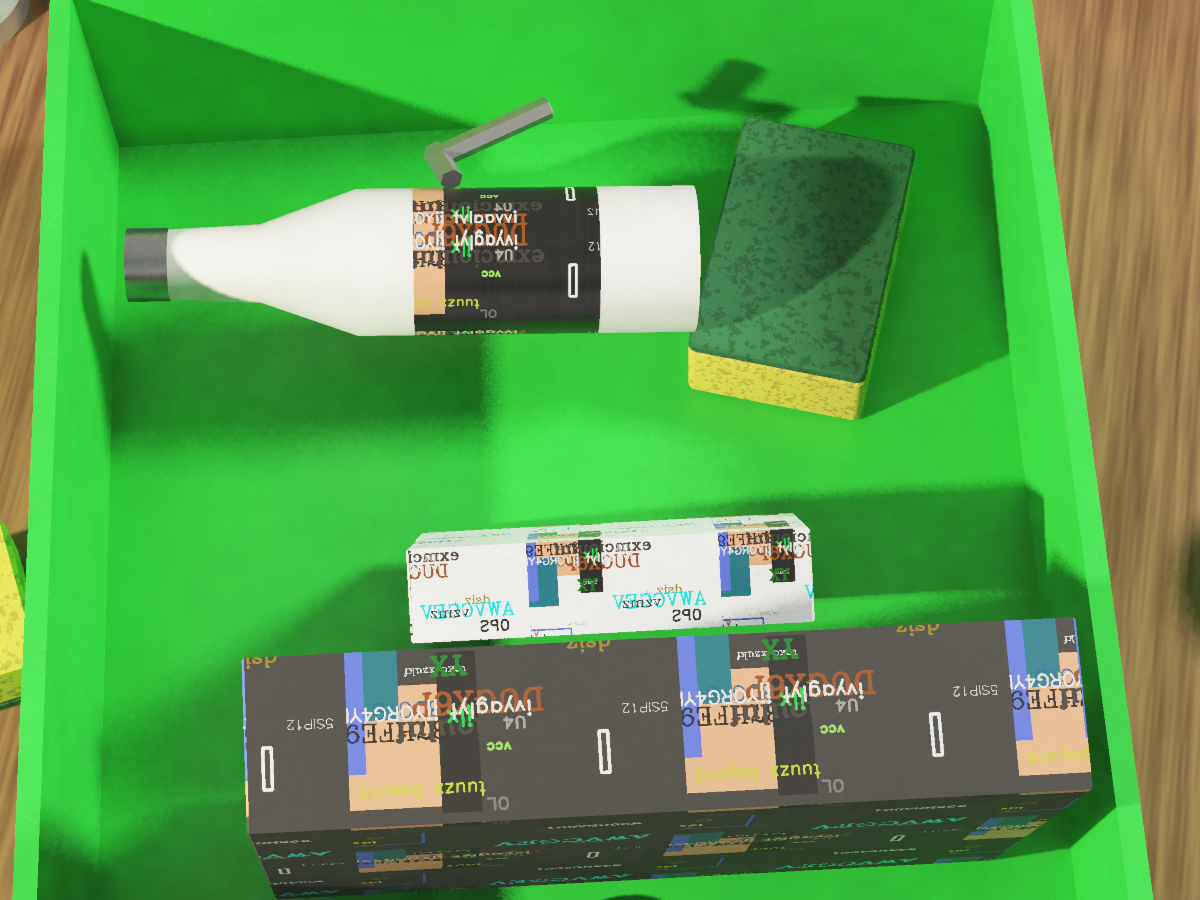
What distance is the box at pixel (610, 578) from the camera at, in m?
Roughly 1.14 m
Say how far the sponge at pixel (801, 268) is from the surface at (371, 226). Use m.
Roughly 0.18 m
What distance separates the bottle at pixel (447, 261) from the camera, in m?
Roughly 1.20 m
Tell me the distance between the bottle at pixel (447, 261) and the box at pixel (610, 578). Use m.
Roughly 0.15 m
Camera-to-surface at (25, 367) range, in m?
Roughly 1.29 m
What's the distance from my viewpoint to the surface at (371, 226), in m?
Roughly 1.20 m
